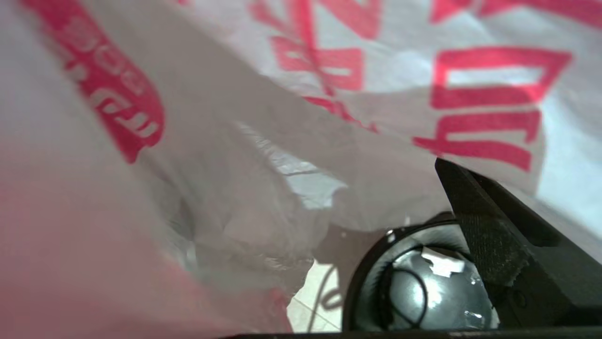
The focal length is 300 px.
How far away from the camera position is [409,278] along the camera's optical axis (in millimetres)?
526

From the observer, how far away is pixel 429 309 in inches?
19.97

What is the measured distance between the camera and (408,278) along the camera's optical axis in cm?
52.7

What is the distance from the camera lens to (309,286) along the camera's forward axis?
590 millimetres

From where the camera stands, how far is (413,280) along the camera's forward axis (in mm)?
525

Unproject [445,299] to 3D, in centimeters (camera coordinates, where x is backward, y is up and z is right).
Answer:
(-50.6, -21.4, 24.0)

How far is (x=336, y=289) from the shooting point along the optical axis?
0.578m

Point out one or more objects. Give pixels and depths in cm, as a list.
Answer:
- bin [423, 287]: 51.8 cm

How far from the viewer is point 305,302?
1.916ft

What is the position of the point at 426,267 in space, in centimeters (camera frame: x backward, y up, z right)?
(-52.8, -16.6, 21.7)

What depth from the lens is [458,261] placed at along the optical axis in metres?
0.513
